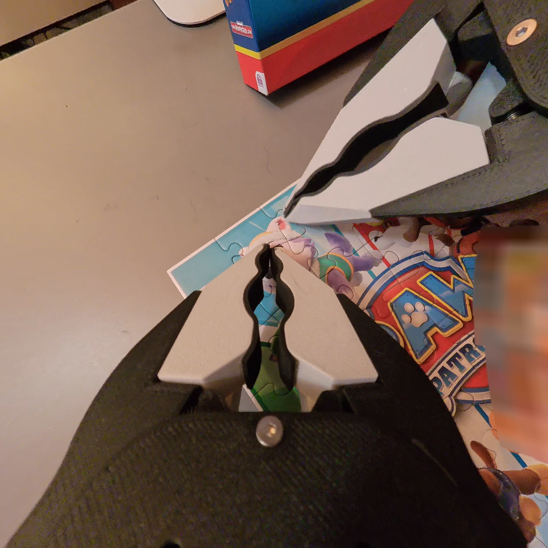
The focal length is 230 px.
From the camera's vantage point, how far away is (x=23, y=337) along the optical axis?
0.148 meters

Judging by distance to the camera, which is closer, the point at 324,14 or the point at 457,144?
the point at 457,144

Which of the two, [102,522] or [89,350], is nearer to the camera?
[102,522]

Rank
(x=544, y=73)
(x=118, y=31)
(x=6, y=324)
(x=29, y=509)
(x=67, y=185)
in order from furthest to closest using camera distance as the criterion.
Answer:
(x=118, y=31) > (x=67, y=185) > (x=6, y=324) > (x=29, y=509) > (x=544, y=73)

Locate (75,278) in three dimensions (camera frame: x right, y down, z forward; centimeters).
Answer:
(-13.4, 0.3, 15.6)

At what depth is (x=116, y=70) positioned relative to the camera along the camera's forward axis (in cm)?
19.5

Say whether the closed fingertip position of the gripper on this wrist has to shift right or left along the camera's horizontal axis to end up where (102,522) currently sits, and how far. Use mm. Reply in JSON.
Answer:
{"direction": "left", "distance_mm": 29}

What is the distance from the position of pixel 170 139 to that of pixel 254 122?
0.067 metres

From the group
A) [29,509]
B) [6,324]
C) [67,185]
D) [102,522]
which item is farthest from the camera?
[67,185]

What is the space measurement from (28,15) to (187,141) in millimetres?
213

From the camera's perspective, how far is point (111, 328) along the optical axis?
14.8cm

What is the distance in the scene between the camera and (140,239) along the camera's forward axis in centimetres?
16.1

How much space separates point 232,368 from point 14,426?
0.169 metres

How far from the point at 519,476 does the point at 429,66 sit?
0.666 feet

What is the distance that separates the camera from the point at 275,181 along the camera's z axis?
168mm

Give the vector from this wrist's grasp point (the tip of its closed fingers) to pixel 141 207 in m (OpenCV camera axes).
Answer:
(-0.096, -0.034, 0.014)

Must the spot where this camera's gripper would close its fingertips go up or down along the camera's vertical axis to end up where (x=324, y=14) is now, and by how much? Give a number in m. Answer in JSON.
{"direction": "up", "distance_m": 0.155}

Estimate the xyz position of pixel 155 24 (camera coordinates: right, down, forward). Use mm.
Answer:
(-106, -224, 206)

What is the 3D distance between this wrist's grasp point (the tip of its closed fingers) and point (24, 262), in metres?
0.173

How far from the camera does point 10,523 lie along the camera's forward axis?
0.410 ft

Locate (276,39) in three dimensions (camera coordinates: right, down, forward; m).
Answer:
(0.001, -0.151, 0.147)

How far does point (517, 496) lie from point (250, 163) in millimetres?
253

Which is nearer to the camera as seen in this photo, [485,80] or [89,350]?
[485,80]

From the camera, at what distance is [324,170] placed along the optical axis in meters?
0.122

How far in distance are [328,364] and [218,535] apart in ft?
0.141

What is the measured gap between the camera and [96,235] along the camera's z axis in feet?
0.533

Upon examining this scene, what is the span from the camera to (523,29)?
6.6 centimetres
